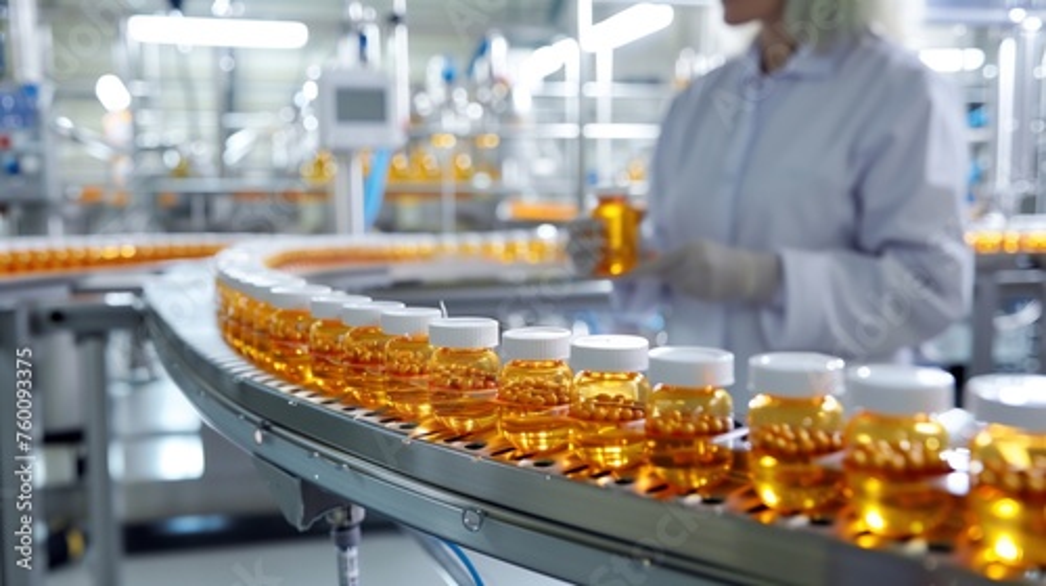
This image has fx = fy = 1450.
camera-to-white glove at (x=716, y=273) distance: 199 cm.
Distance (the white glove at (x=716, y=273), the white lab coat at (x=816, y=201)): 20 cm.
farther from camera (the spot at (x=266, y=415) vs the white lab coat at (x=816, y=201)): The white lab coat at (x=816, y=201).
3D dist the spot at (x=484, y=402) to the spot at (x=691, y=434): 21 cm.
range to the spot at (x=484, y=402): 134 cm.
